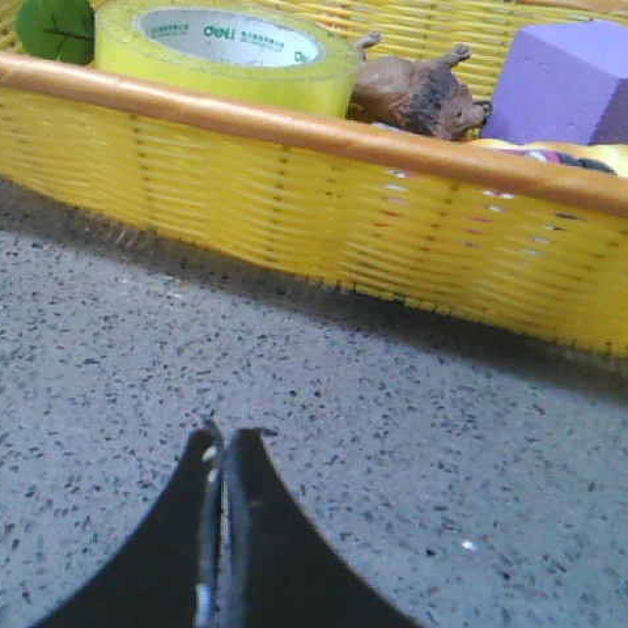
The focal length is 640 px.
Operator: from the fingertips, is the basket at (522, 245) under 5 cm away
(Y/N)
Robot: N
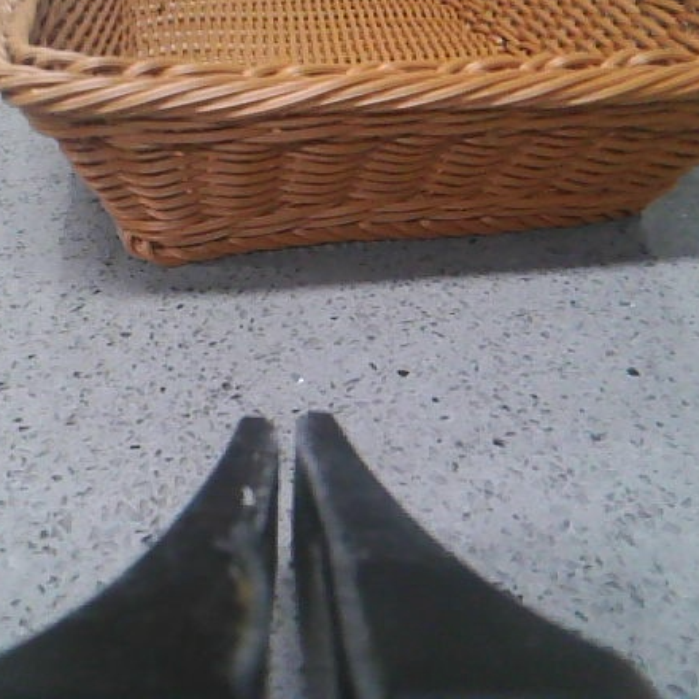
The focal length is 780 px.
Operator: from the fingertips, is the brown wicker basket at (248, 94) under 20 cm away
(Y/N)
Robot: Y
